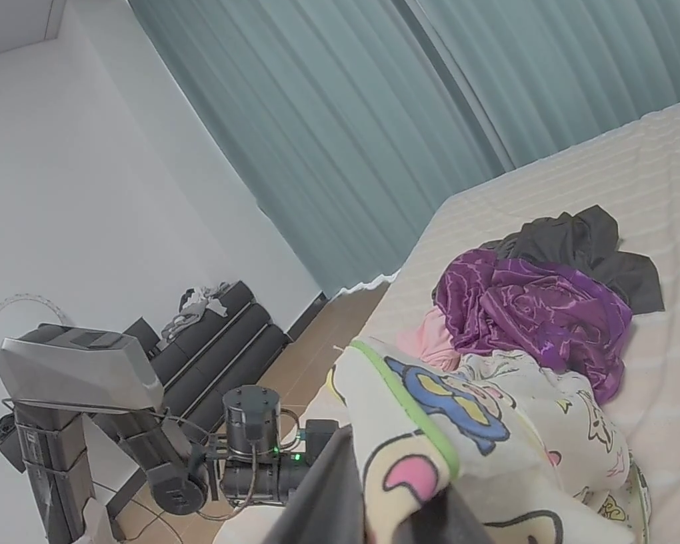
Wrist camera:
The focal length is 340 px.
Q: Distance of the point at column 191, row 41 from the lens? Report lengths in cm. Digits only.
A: 186.8
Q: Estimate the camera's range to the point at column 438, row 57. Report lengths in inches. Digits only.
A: 51.6
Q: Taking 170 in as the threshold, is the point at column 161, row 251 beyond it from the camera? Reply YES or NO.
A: NO
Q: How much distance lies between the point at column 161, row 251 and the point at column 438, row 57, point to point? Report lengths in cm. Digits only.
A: 200.1
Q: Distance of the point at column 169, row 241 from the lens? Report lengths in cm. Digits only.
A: 219.9
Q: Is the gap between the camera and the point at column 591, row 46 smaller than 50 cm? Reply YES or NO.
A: NO
